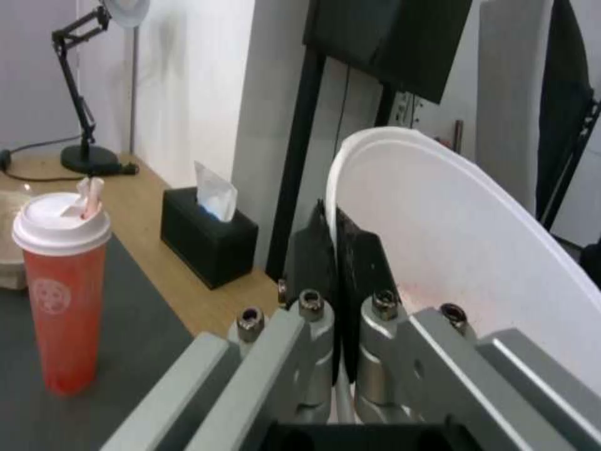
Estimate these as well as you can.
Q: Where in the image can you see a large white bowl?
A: (476, 245)
